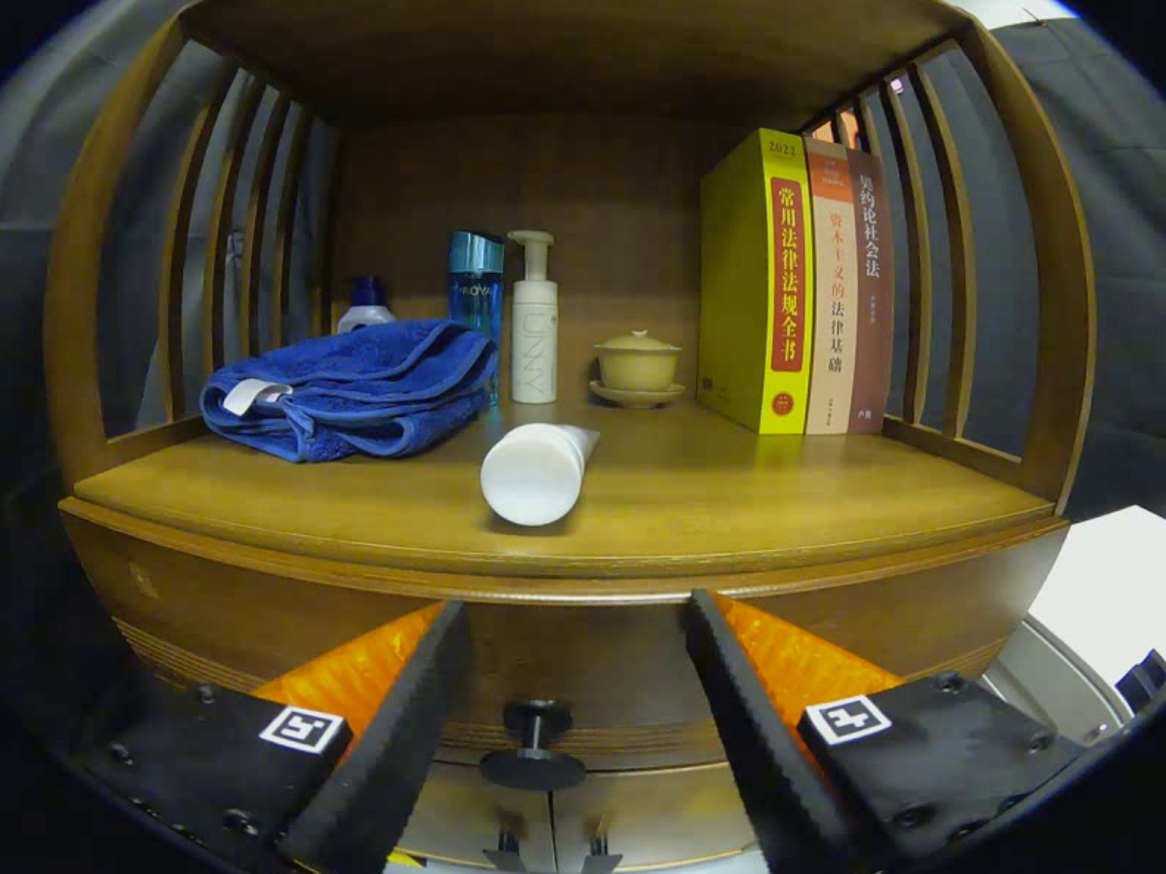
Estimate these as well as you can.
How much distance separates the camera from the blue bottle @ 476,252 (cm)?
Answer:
46.0
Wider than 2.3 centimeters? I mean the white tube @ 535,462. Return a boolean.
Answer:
True
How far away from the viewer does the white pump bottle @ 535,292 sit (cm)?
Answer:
49.5
